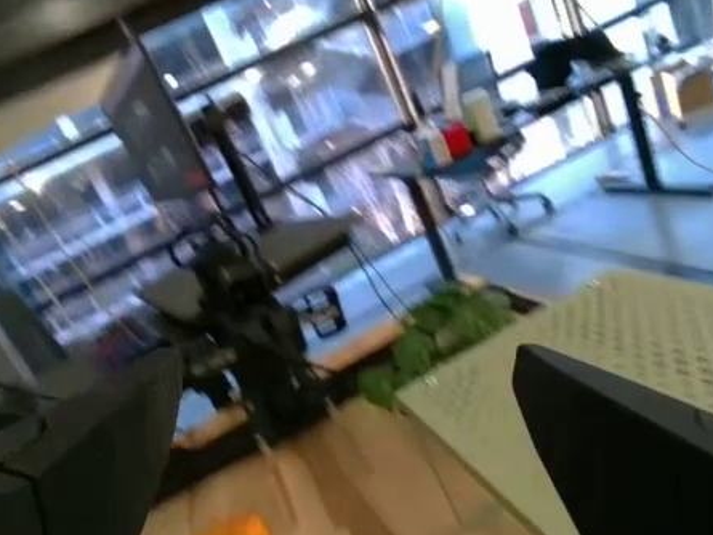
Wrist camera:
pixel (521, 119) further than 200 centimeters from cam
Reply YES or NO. YES
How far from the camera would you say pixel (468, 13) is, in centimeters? 361.8
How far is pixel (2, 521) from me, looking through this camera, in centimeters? 4.9
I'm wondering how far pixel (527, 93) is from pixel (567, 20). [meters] 1.012
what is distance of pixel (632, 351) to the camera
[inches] 14.5
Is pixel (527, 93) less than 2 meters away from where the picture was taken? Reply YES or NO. NO
